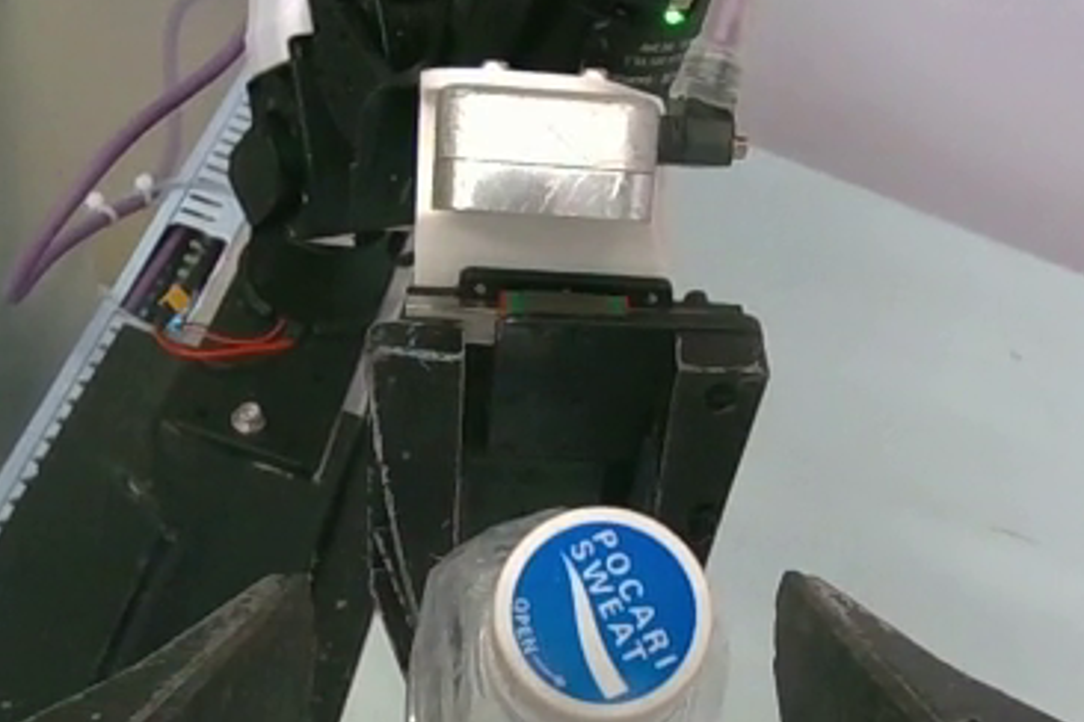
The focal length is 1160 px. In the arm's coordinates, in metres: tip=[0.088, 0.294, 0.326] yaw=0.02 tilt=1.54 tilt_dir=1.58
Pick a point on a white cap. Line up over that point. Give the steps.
White cap: at (599, 608)
Spot straight below the gripper: (522, 626)
Gap right in the image ≈ 0.009 m
Gap up in the image ≈ 0.003 m
Image right, in the arm's axes = (cos(yaw), sin(yaw)) = (cos(0.02), sin(0.02)) = (1.000, 0.020)
Image up, in the arm's axes = (-sin(yaw), cos(yaw)) = (-0.020, 1.000)
Move = gap right × image right + gap up × image up = 0.009 × (1.000, 0.020) + 0.003 × (-0.020, 1.000) = (0.009, 0.003) m
Target = tip + move = (0.088, 0.294) + (0.009, 0.003) = (0.097, 0.297) m
Length of the move = √(0.009² + 0.003²) = 0.009 m
Lined up to begin with (within 0.02 m)? 0.009 < 0.02, so yes
